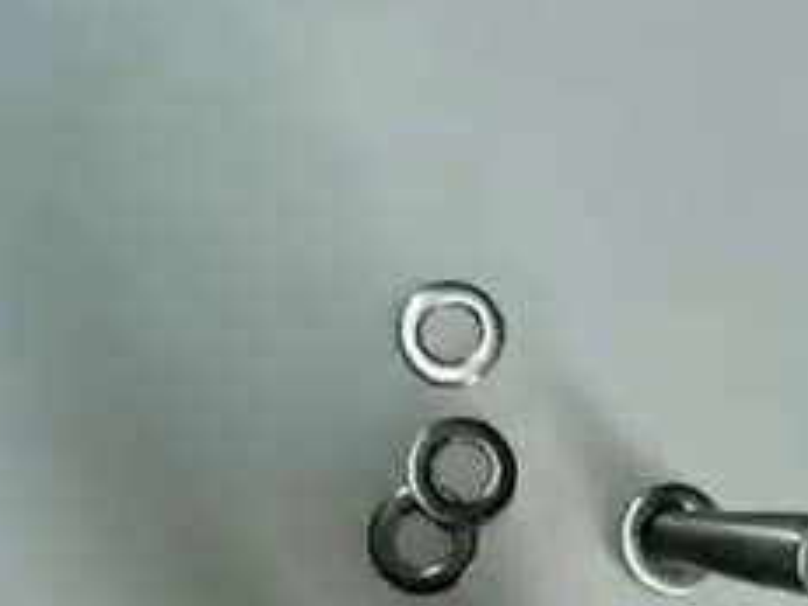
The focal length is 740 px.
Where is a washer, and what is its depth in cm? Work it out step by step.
Location: (445, 295)
Edge pixels: (452, 281), (452, 387)
Size in pixels = 387 − 281 = 106 px
Actual size ≈ 1.9 cm
Distance from the camera = focal length × actual size / size in pixels = 740 × 1.9 / 106 = 13.3 cm
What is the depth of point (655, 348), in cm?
13.1
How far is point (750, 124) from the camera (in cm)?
13.9
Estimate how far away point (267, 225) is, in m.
0.138
